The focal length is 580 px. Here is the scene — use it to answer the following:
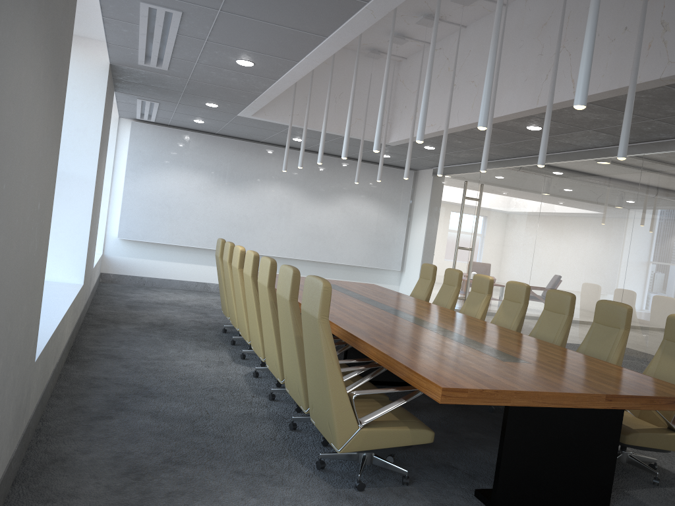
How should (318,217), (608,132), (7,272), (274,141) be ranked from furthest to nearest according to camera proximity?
(318,217)
(274,141)
(608,132)
(7,272)

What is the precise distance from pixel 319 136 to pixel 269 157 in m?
2.22

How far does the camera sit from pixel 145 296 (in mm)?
11223

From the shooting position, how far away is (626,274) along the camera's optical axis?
8.07 m

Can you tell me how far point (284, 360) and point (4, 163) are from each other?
10.4 ft

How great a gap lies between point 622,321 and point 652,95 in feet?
7.48

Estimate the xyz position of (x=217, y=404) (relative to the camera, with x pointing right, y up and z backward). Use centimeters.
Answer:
(-111, -141, -541)

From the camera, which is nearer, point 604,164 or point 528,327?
point 604,164

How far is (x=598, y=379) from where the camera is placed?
4390mm

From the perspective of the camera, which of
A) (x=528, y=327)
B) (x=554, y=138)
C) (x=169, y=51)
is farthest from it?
(x=528, y=327)

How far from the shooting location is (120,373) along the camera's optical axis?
599 cm

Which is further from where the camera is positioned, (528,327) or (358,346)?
(528,327)

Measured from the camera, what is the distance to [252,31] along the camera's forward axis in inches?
217

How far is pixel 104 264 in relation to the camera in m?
12.4

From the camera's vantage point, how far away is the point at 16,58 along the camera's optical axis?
2303 millimetres

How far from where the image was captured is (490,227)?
36.9 feet

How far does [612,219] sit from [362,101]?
4.73m

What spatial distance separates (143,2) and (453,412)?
498cm

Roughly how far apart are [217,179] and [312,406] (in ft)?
30.3

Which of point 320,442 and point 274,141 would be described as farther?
point 274,141

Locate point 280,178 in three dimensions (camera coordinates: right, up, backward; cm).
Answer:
(-130, 170, -1329)

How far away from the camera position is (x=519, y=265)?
10301 millimetres

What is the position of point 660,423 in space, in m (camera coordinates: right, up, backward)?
(2.84, -1.50, -5.14)
